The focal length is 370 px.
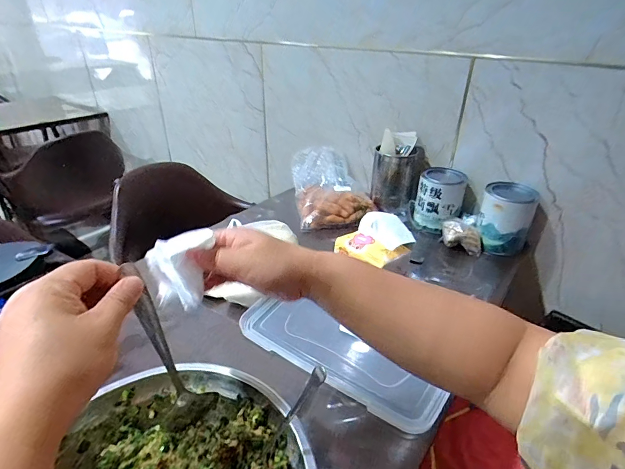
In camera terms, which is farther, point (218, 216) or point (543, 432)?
point (218, 216)

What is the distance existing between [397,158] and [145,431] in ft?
2.18

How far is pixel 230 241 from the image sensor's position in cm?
33.3

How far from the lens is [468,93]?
761mm

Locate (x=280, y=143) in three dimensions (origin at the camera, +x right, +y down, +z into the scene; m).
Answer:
(-0.100, -0.285, 1.151)

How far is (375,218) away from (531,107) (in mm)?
367

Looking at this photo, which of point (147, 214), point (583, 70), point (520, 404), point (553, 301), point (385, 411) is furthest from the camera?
point (147, 214)

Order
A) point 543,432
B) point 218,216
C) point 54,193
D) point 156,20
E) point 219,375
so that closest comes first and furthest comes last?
point 543,432 → point 219,375 → point 218,216 → point 156,20 → point 54,193

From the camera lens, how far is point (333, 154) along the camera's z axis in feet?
3.17

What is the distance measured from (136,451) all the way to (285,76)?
97.5 cm

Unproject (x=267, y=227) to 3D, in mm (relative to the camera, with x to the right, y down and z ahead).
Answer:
(-90, -15, 738)

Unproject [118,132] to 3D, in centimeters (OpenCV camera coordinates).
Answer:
(-95.2, -50.1, 179.4)

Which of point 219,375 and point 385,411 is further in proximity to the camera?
point 385,411

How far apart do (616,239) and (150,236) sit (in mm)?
1071

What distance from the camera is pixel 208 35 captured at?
3.897ft

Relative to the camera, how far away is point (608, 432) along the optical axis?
0.25 m

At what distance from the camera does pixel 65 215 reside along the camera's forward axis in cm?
156.3

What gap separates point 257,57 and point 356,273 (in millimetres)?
973

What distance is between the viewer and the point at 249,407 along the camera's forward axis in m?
0.39

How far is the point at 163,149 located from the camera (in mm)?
1660

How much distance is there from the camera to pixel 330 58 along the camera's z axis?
93.3 cm

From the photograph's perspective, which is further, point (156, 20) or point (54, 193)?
point (54, 193)

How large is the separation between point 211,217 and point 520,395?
0.93m
